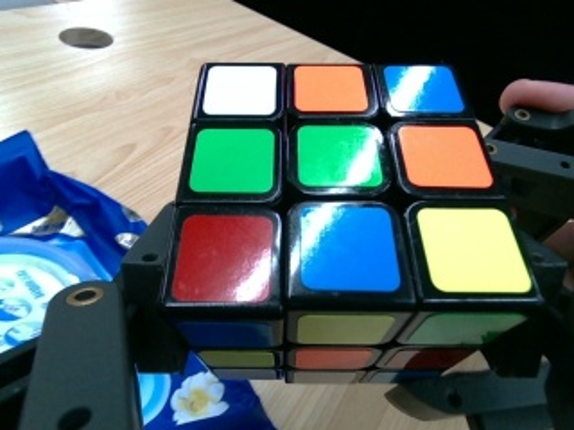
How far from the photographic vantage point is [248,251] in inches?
2.68

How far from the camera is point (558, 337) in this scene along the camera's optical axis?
6.8 cm

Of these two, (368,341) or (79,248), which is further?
(79,248)

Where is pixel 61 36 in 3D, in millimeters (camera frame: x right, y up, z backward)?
(-221, 175, -374)

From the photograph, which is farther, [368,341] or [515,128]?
[515,128]

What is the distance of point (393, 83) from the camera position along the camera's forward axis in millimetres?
89

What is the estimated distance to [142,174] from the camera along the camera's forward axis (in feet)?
0.869

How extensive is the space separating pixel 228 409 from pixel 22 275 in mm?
106

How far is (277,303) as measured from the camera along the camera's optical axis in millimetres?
63

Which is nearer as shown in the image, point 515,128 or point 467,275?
point 467,275

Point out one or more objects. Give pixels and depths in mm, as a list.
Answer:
- cube [350, 180]: 75 mm

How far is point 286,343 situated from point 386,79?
0.205 feet

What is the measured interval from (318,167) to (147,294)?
0.134 feet

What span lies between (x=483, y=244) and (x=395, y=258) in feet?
0.052

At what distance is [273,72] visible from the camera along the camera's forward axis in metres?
0.091

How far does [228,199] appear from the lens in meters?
0.073

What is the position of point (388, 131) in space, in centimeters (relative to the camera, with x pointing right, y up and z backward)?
(2.1, 1.8, -8.2)

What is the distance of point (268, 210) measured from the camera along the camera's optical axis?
7.2 centimetres
